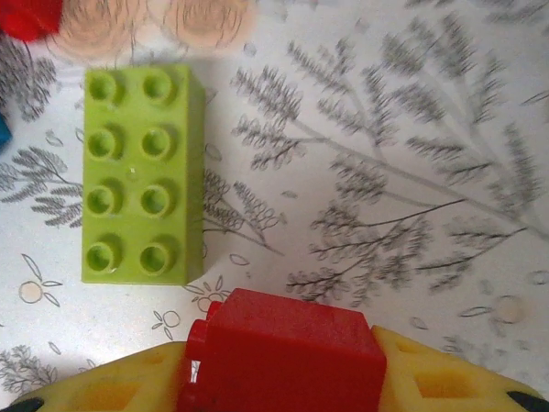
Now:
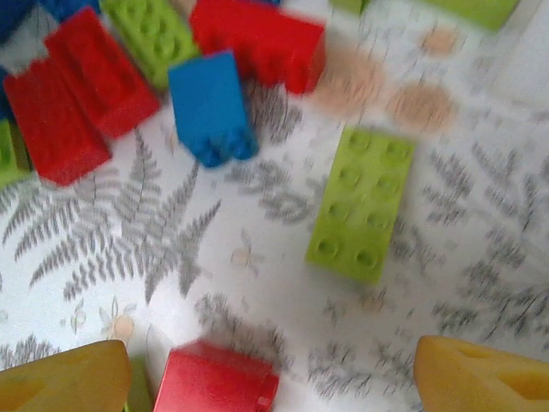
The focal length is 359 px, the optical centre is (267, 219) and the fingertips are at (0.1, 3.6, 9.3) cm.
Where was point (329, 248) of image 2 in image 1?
[104, 258]
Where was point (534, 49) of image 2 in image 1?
out of view
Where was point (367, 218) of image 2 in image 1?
[143, 200]
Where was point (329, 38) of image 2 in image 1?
out of view
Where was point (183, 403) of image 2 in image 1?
out of view
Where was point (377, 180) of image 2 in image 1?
[144, 139]
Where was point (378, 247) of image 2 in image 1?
[167, 238]
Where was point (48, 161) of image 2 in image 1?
out of view
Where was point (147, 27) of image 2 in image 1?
out of view
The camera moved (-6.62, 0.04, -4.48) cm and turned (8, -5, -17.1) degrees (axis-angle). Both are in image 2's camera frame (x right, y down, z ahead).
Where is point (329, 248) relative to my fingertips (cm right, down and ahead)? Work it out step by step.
Match in image 1: (104, 258)
Lens distortion: small
Without the rotation = (104, 258) rotated by (-8, 5, 17.1) degrees = (126, 262)
Parallax in x = 126 − 329 = -203 px
Pixels from centre = 126 − 267 = -141 px
Depth = (focal length × move right − pixels from centre × move ahead) ÷ parallax = (359 × (-6.62) − (-141) × (-4.48)) ÷ (-203) = (-2376.58 − 631.68) ÷ (-203) = -3008.26 ÷ (-203) = 14.8 cm
Right of the camera = (x − centre x) × depth ÷ focal length = (329 − 267) × 14.8 ÷ 359 = 2.6 cm
Down from the camera = (y − centre y) × depth ÷ focal length = (248 − 219) × 14.8 ÷ 359 = 1.2 cm
From the fingertips = (right, down, depth) − fingertips = (2.6, 1.2, 14.8) − (0.1, 3.6, 9.3) = (2.5, -2.4, 5.5) cm
Is that point where the fingertips would close? no
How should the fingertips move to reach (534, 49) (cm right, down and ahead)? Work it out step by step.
Match in image 1: out of view, so can't triangulate
Estimated depth ≈ 14.3 cm
Right of the camera ≈ 10.8 cm
Down from the camera ≈ -6.9 cm
From the fingertips = (right, down, depth) − fingertips = (10.8, -6.9, 14.3) − (0.1, 3.6, 9.3) = (10.7, -10.5, 5.0) cm
Is that point where the fingertips would close? no
